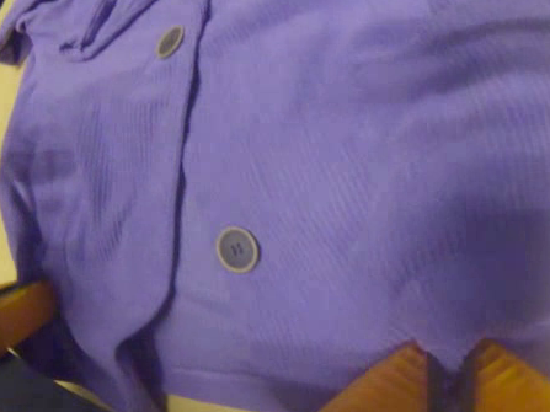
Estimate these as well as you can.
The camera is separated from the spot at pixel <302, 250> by 16.3 centimeters.
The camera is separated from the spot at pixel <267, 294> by 17.1 centimeters.
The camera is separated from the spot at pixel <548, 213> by 10.2 centimeters.
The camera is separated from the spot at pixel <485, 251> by 11.4 centimeters.
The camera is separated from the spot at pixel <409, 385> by 10.6 centimeters.
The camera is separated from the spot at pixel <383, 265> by 13.9 centimeters.
